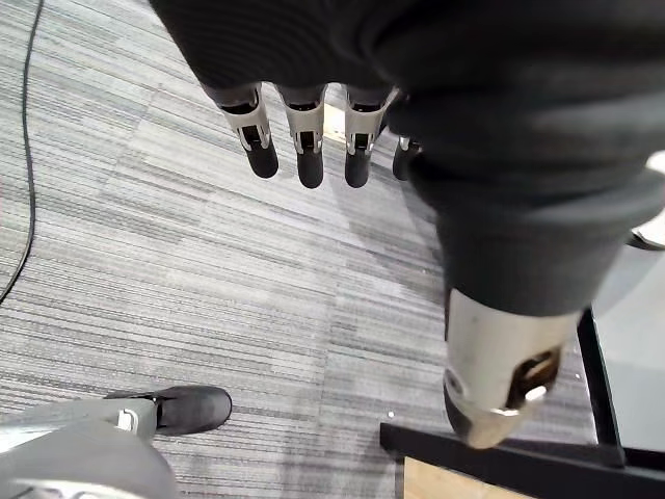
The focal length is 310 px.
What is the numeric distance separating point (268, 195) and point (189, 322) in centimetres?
31.4

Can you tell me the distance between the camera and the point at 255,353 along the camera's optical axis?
59.5cm

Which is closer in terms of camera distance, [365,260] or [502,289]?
[502,289]

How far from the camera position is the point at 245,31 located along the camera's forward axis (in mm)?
66

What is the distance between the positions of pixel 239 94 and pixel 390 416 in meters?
0.680

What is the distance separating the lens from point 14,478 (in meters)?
0.144

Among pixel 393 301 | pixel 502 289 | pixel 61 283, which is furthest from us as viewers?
pixel 393 301

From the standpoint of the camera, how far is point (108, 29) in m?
0.708

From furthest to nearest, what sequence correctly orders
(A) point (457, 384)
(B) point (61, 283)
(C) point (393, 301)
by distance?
1. (C) point (393, 301)
2. (B) point (61, 283)
3. (A) point (457, 384)

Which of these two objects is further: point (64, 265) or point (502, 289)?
point (64, 265)

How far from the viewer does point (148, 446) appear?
210 millimetres

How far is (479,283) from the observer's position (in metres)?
0.063

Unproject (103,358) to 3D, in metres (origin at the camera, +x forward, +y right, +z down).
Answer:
(0.517, -0.394, 0.164)

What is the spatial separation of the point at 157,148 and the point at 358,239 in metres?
0.478

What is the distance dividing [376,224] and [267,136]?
2.152 ft

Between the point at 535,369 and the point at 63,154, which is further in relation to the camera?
the point at 63,154

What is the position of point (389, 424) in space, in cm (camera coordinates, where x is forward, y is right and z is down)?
(62.3, 9.4, 32.9)

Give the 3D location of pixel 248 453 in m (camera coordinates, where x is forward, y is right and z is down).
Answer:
(0.548, -0.162, 0.340)

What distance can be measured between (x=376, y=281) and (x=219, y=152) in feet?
1.516

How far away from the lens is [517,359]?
0.069 m

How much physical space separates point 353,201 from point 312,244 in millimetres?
172

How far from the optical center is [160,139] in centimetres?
66.6

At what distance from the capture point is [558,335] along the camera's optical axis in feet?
0.219
